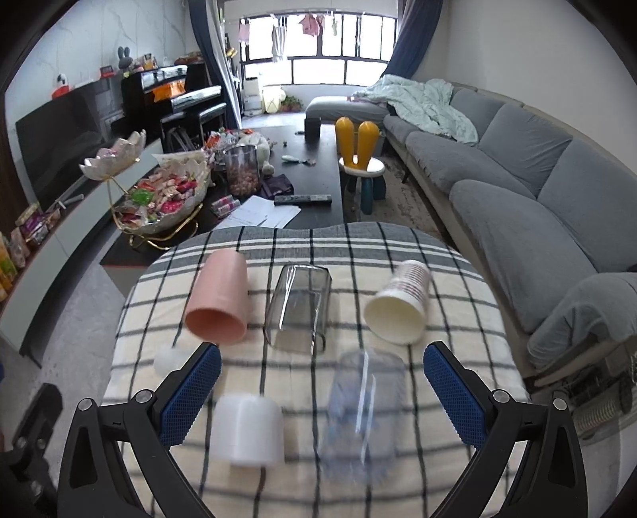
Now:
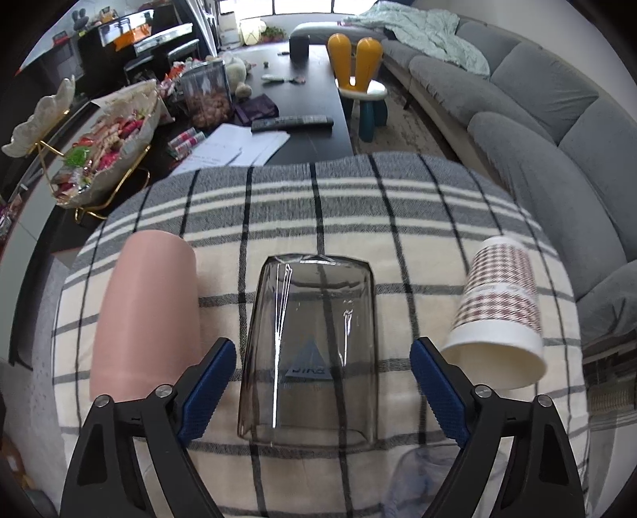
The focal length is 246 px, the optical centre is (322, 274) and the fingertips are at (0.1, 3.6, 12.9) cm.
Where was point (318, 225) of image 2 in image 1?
[311, 261]
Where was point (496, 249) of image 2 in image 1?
[405, 265]
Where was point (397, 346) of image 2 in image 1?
[346, 317]
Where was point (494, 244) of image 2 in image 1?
[405, 263]
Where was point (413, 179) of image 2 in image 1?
[369, 237]
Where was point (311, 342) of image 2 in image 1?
[300, 313]
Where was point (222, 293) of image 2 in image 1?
[259, 289]
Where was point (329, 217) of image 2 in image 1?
[317, 257]
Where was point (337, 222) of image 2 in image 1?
[321, 260]
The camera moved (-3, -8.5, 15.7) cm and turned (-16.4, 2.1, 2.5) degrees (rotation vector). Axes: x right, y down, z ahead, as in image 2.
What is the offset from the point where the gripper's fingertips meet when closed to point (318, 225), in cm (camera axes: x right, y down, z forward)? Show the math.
Same point in image 1: (311, 261)
Lens distortion: small
Corrected for the turn = (311, 261) rotated by (16.4, -2.1, -2.5) degrees = (299, 188)
Shift in y = 188 - 225 = -37 px
Pixels from centre = 188 - 274 = -86 px
Depth = (focal length * move down - pixels from centre * move ahead) / shift = (246 * (-8.5) - (-86) * 15.7) / (-37) = (-2091 - (-1350.2)) / (-37) = -740.8 / (-37) = 20.0 cm
Right of the camera = (x - centre x) * depth / focal length = (318 - 322) * 20.0 / 246 = -0.3 cm
Down from the camera = (y - centre y) * depth / focal length = (225 - 274) * 20.0 / 246 = -4.0 cm
From the fingertips = (right, down, depth) - fingertips = (-0.3, -4.0, 20.0) - (0.1, 3.6, 12.9) = (-0.4, -7.6, 7.1) cm
If I closed now, would that point be between the fingertips? no
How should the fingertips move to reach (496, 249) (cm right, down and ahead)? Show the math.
Same point in image 1: (405, 265)
Lens distortion: too large to triangulate
Depth by eye ≈ 13.8 cm
Right of the camera ≈ 12.0 cm
Down from the camera ≈ -1.7 cm
From the fingertips = (right, down, depth) - fingertips = (12.0, -1.7, 13.8) - (0.1, 3.6, 12.9) = (11.9, -5.3, 0.9) cm
If I closed now, would that point be between the fingertips? no
